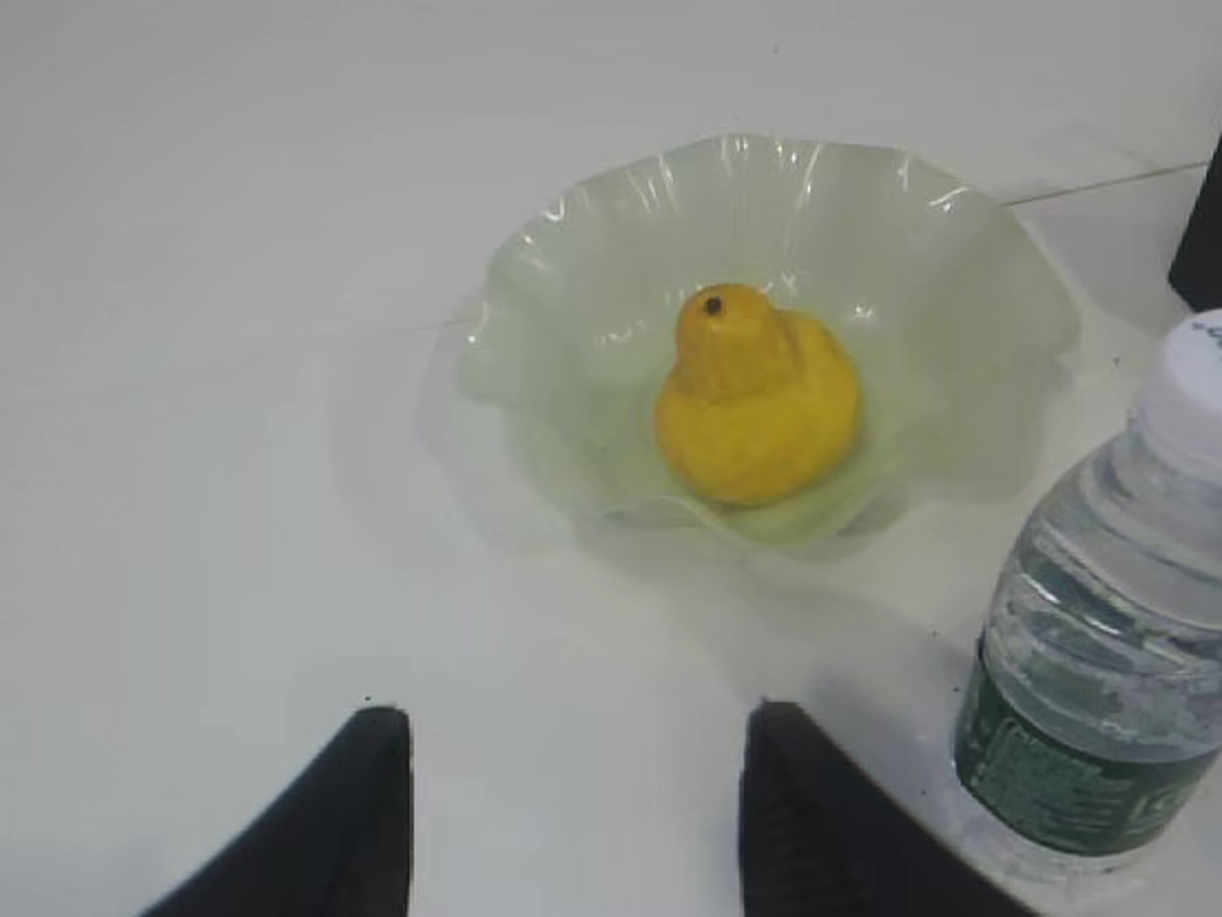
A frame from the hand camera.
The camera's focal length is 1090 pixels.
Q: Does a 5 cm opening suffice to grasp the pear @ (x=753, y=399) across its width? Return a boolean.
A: False
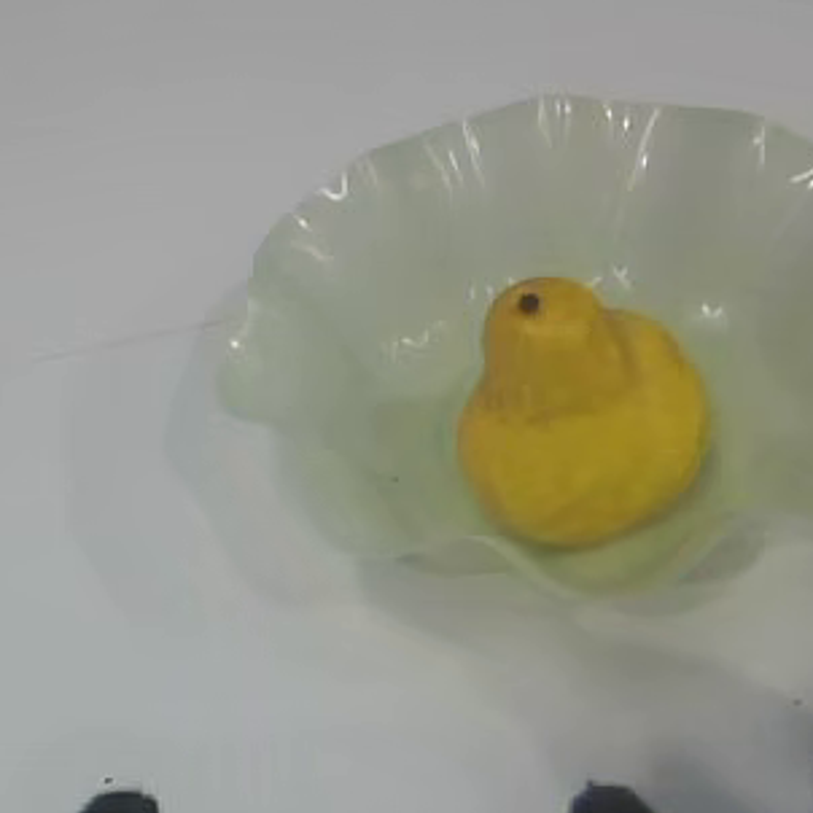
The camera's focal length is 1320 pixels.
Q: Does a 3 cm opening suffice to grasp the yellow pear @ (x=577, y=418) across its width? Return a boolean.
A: False
